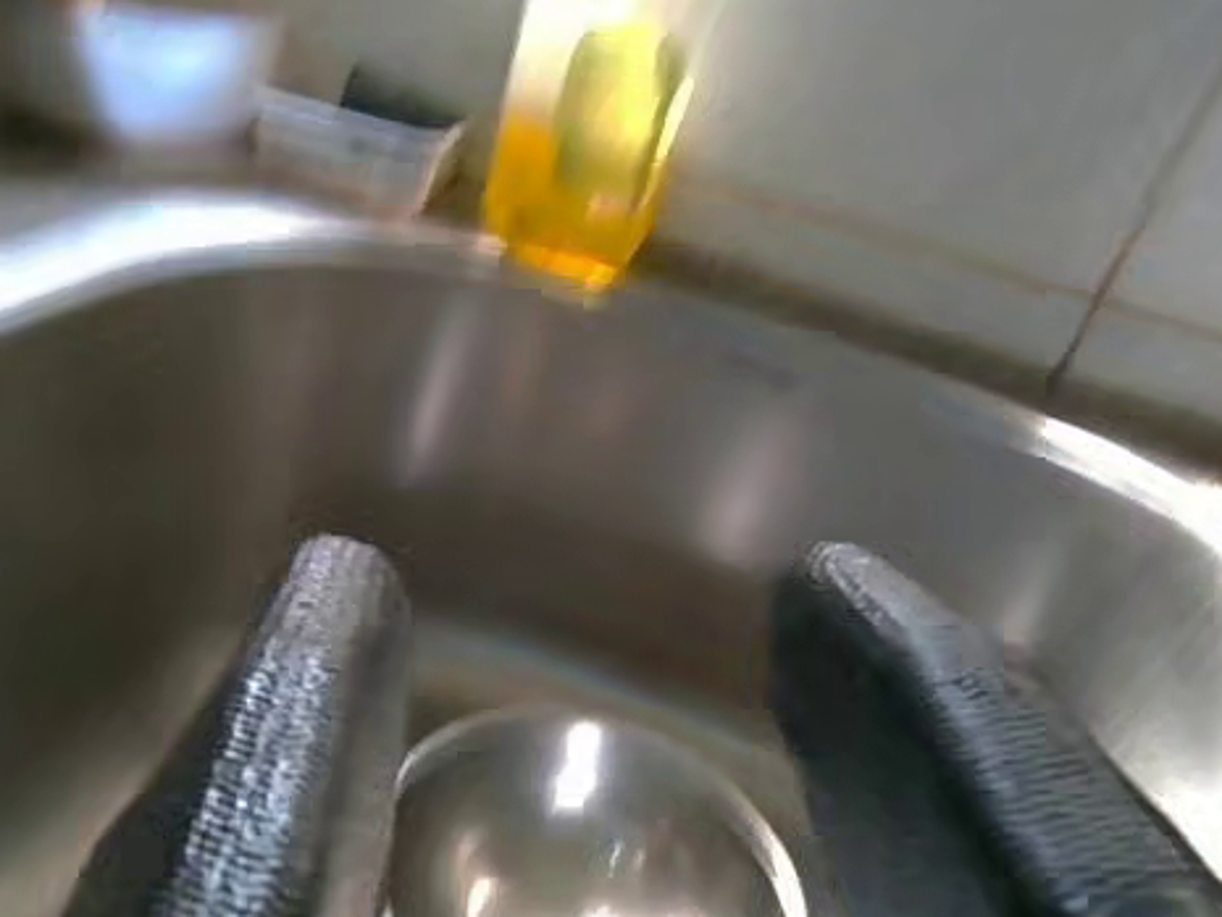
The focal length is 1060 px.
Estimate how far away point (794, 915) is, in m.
0.351
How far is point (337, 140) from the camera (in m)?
0.419
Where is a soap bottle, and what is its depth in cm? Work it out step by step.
Location: (600, 85)
Opposite edges: (517, 53), (689, 90)
Apparent span = √((689 − 517)² + (90 − 53)²) = 176 px
Physical span ≈ 6.8 cm
Distance = focal length × physical span / apparent span = 1060 × 6.8 / 176 = 41.0 cm
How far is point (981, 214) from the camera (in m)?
0.425
